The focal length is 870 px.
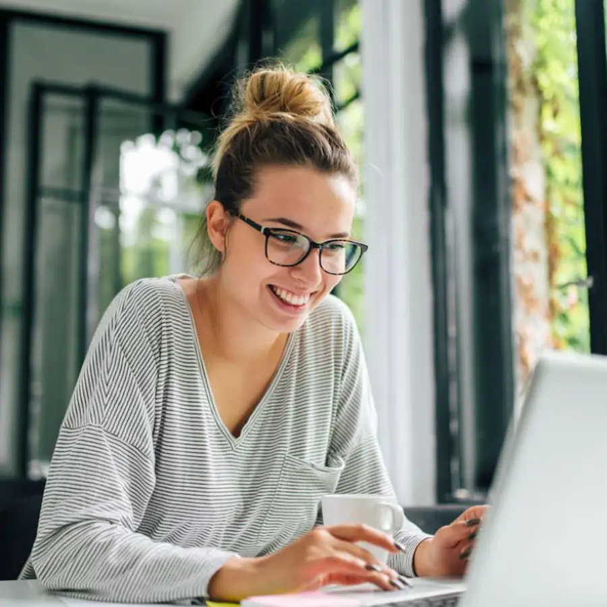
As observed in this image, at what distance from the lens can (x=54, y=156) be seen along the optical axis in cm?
489

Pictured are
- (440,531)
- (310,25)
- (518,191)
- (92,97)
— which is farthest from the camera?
(92,97)

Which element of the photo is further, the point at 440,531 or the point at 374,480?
the point at 374,480

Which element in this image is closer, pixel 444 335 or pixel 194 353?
pixel 194 353

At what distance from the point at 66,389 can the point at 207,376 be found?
3612 millimetres

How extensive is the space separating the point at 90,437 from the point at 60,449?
6 cm

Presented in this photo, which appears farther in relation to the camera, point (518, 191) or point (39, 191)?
point (39, 191)

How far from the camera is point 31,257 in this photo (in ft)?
15.0

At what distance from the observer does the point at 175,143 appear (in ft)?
16.4

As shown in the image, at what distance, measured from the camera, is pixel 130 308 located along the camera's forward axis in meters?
1.26

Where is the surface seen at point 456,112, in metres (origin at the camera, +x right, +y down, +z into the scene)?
(0.48, -0.60, 2.71)

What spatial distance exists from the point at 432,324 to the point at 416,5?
103 centimetres

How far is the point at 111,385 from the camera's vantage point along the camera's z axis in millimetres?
1145

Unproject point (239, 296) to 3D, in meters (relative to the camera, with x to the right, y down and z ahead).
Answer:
(-0.10, -0.01, 1.35)

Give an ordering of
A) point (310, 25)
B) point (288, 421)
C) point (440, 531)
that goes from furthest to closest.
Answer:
point (310, 25), point (288, 421), point (440, 531)

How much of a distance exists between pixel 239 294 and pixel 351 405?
0.92ft

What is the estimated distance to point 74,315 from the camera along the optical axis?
4.76 meters

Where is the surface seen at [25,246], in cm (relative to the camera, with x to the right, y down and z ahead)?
(-152, -31, 474)

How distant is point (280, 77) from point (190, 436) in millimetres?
663

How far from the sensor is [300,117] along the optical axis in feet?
4.72

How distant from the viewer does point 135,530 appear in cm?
122

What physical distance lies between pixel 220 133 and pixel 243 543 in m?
0.71

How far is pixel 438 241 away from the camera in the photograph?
8.83ft
